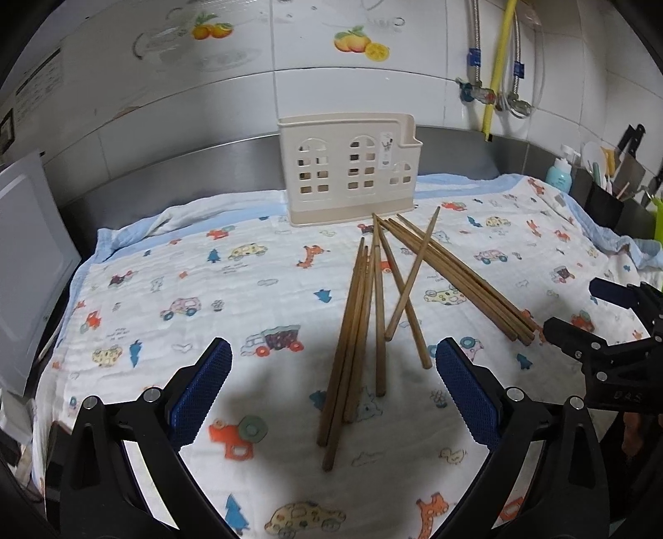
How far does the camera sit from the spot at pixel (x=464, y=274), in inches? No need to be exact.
10 in

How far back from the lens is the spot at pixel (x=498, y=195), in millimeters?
436 mm

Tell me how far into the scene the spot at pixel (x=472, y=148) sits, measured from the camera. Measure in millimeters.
459 mm

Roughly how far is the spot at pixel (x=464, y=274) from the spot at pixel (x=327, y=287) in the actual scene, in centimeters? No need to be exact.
15 cm

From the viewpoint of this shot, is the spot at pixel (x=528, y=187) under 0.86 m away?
yes

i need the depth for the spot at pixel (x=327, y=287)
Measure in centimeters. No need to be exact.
26 cm

